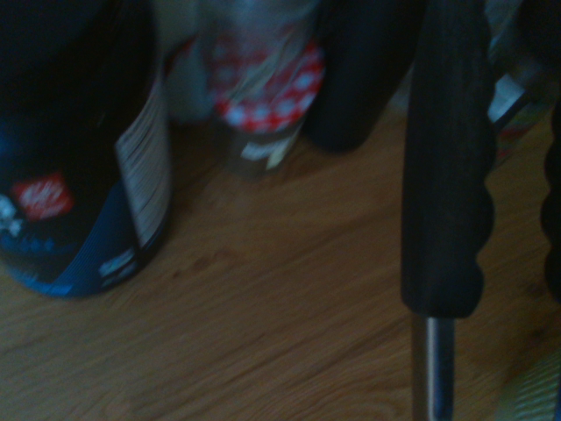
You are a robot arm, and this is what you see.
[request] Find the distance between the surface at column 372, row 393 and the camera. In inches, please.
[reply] I'd estimate 15.4in.
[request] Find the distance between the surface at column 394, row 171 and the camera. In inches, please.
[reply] I'd estimate 18.3in.
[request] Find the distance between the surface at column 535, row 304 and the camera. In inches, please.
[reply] I'd estimate 17.2in.
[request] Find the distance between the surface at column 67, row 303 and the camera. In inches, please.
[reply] I'd estimate 15.2in.
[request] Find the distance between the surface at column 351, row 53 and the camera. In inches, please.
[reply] I'd estimate 14.0in.
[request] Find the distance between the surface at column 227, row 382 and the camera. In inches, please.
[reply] I'd estimate 15.1in.
